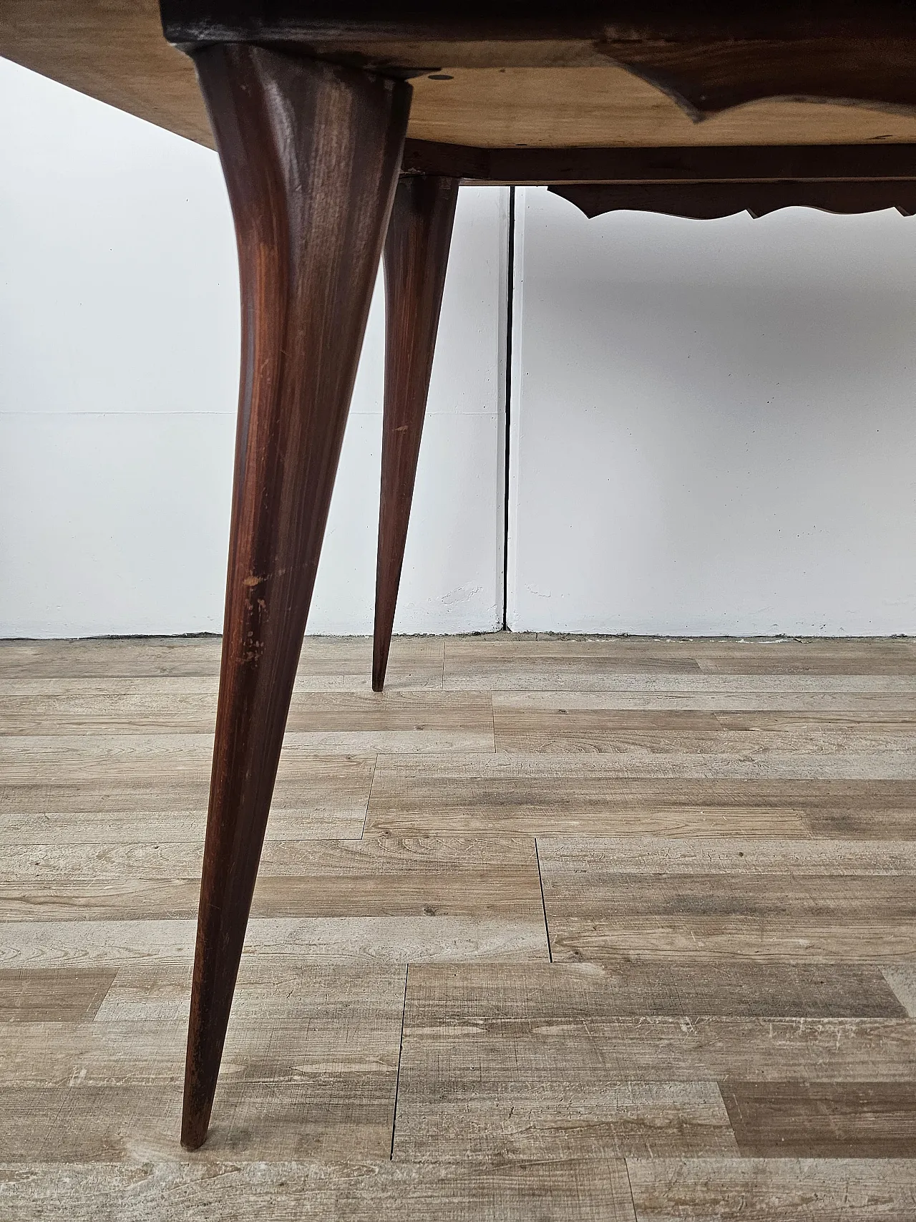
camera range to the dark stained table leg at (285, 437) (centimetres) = 93
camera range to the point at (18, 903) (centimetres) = 129
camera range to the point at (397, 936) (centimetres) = 123
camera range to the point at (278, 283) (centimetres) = 92
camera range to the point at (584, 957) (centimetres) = 119
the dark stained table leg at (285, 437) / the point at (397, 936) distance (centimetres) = 48
